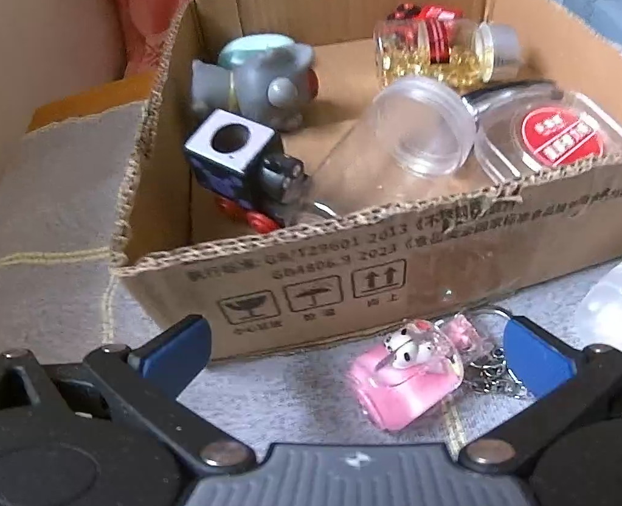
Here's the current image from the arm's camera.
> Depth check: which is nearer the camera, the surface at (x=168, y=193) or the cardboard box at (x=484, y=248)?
the cardboard box at (x=484, y=248)
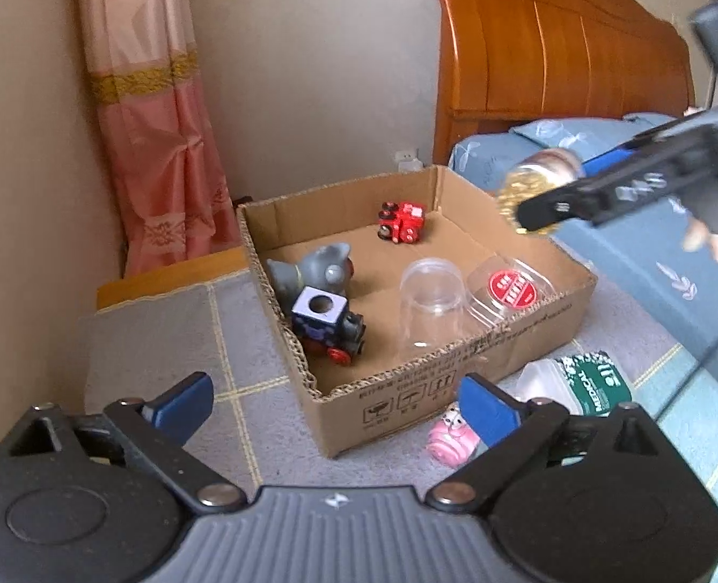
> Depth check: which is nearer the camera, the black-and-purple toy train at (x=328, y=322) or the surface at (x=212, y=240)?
the black-and-purple toy train at (x=328, y=322)
